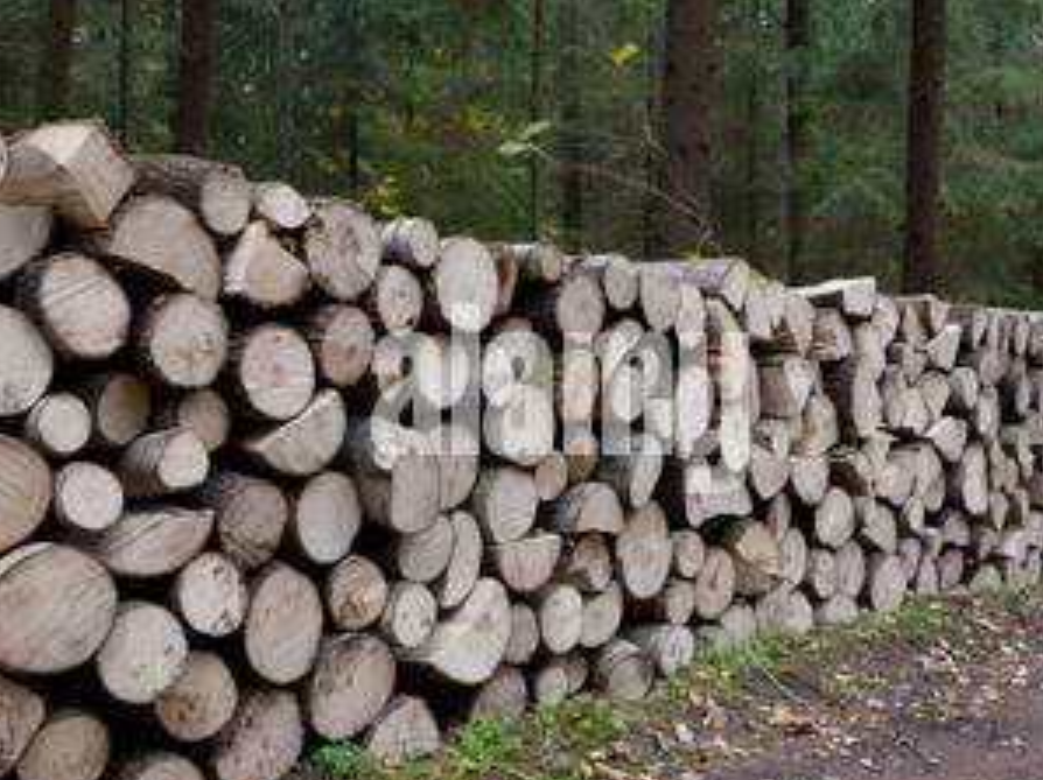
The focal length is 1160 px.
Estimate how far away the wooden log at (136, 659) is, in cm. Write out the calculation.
Endpoints: (166, 608), (119, 703)
Real span ~ 29.7 cm
Apparent span = sqrt((166 - 119)**2 + (703 - 608)**2) = 106 px
Distance from the camera = focal length * real span / apparent span = 1160 * 29.7 / 106 = 325.0 cm
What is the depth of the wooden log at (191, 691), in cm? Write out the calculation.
Endpoints: (225, 662), (170, 738)
Real span ~ 27.8 cm
Apparent span = sqrt((225 - 170)**2 + (738 - 662)**2) = 94 px
Distance from the camera = focal length * real span / apparent span = 1160 * 27.8 / 94 = 343.1 cm
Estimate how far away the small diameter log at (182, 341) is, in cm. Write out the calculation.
Endpoints: (183, 292), (183, 390)
Real span ~ 28.2 cm
Apparent span = 390 - 292 = 98 px
Distance from the camera = focal length * real span / apparent span = 1160 * 28.2 / 98 = 333.8 cm
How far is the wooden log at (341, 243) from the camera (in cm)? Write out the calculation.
Endpoints: (340, 198), (340, 301)
Real span ~ 33.7 cm
Apparent span = 301 - 198 = 103 px
Distance from the camera = focal length * real span / apparent span = 1160 * 33.7 / 103 = 379.5 cm
